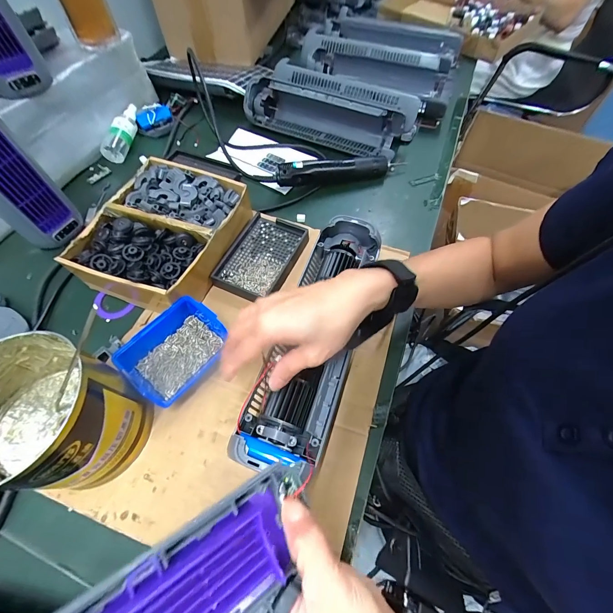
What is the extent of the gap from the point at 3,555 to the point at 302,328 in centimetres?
36.5

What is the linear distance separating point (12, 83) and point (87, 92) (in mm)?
109

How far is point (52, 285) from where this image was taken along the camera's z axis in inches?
17.40

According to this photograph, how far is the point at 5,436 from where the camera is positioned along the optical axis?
280 mm

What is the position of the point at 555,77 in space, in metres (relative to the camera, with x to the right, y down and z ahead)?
(1.024, -0.946, 1.256)

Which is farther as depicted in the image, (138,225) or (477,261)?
(138,225)

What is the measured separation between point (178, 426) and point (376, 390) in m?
0.229

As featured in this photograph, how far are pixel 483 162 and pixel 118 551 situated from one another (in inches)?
61.80

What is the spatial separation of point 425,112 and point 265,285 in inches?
21.69

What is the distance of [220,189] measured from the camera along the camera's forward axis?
44.3 centimetres

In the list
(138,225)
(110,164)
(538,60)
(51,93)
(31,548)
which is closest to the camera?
(31,548)

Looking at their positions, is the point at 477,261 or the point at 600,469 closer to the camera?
the point at 600,469

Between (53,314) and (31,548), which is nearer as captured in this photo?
(31,548)

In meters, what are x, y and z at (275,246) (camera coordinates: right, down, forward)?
(-0.045, -0.089, 0.452)

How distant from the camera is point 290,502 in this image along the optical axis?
203 mm

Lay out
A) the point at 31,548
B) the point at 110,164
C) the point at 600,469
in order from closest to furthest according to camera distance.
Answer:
1. the point at 600,469
2. the point at 31,548
3. the point at 110,164

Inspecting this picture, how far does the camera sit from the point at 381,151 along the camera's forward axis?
58.5 centimetres

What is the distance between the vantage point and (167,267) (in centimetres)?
37.5

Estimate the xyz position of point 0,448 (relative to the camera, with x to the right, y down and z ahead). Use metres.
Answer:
(-0.274, 0.127, 0.273)

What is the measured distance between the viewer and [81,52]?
547mm

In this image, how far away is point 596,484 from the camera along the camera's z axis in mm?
166

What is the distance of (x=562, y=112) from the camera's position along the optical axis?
47.87 inches

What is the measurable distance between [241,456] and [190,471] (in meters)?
0.101
